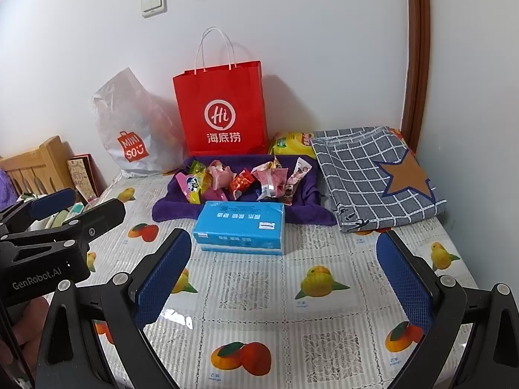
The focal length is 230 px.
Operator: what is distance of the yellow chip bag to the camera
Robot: 64.7 cm
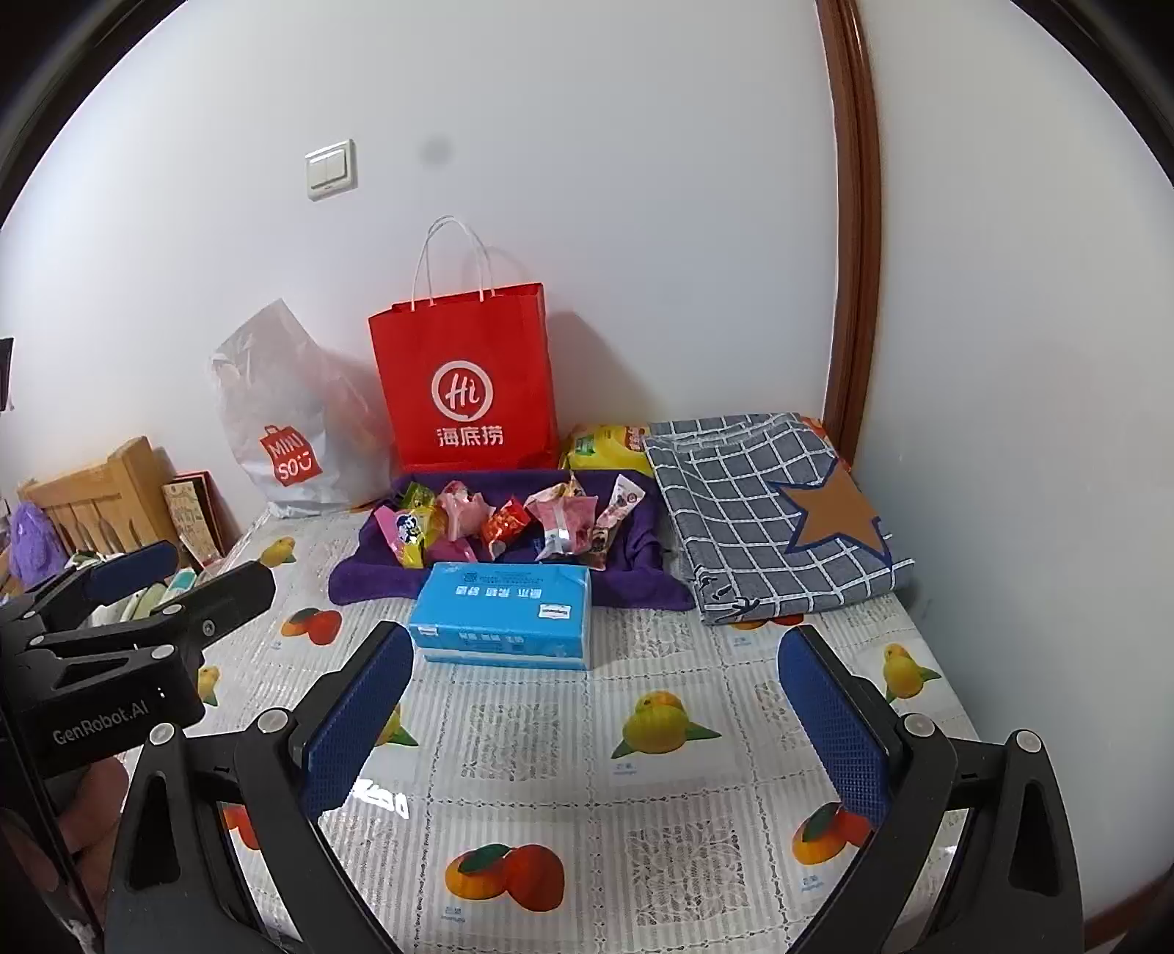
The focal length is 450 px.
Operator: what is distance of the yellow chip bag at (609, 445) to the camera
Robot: 64.0 cm
